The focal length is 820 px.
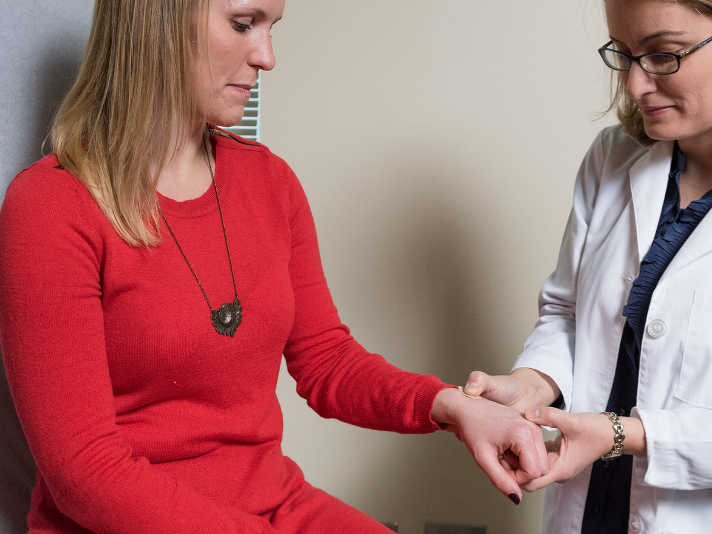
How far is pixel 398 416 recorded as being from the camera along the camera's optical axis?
1.21 meters

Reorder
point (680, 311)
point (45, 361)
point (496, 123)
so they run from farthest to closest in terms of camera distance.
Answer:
1. point (496, 123)
2. point (680, 311)
3. point (45, 361)

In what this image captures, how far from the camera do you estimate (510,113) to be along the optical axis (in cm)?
176

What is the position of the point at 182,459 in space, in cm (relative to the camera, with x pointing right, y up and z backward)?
(-22, -25, -106)

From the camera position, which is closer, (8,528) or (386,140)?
(8,528)

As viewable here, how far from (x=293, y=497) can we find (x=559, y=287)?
0.58m

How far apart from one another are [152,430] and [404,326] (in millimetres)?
916

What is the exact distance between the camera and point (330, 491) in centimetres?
193

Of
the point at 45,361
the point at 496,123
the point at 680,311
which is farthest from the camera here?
the point at 496,123

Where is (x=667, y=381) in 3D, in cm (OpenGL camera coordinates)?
(43, -16, -114)

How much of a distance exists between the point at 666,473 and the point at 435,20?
1070 millimetres

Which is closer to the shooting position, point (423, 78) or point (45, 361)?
point (45, 361)

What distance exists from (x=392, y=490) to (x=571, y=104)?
96 centimetres

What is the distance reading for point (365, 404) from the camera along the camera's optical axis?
1.24 m

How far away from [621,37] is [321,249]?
0.89 m

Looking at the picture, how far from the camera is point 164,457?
104cm

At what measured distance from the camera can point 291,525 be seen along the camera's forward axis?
112 centimetres

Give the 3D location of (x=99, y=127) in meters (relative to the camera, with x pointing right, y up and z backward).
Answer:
(-0.33, 0.18, -1.06)

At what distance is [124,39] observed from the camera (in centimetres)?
105

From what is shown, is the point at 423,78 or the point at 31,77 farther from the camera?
the point at 423,78

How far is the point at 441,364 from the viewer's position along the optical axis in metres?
1.86

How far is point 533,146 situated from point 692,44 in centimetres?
68

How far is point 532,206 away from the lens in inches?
70.5
